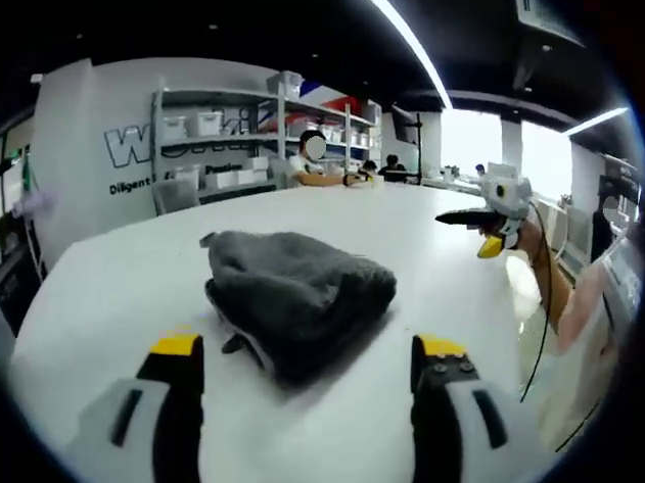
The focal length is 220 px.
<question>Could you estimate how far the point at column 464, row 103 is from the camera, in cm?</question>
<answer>366.6</answer>
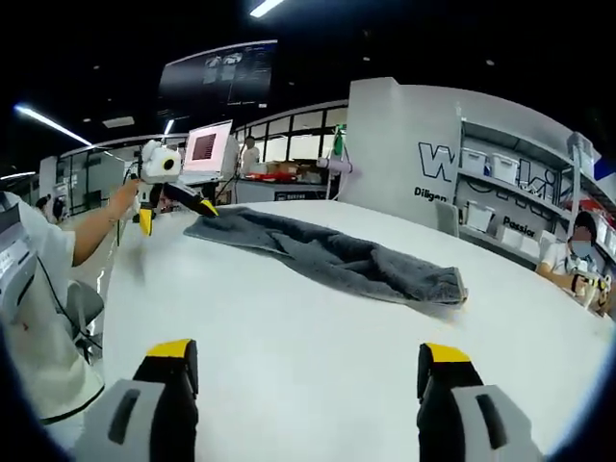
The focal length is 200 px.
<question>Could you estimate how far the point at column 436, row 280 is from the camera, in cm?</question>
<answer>26.5</answer>
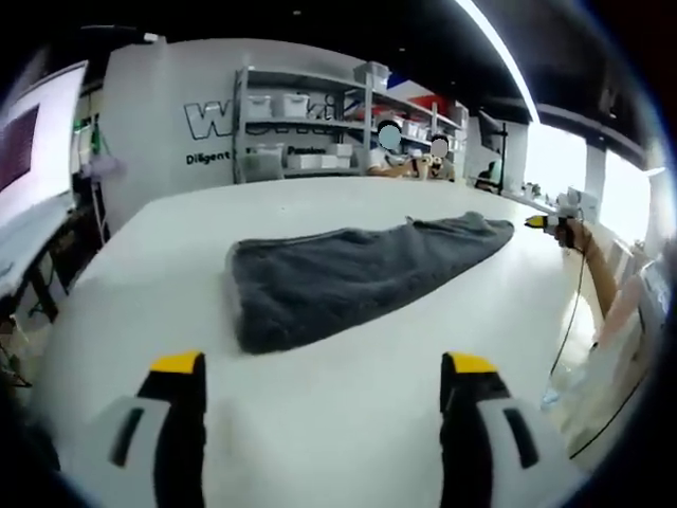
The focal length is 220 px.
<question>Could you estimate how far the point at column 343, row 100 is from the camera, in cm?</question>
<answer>268.4</answer>
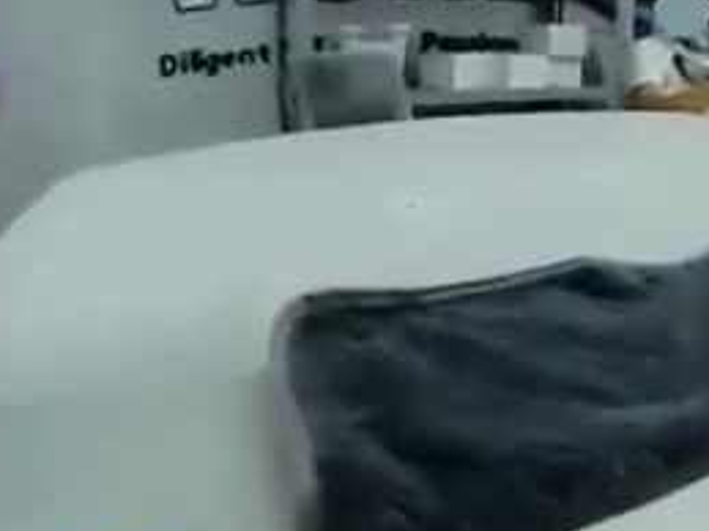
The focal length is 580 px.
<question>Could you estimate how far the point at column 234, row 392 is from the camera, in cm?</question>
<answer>28.7</answer>
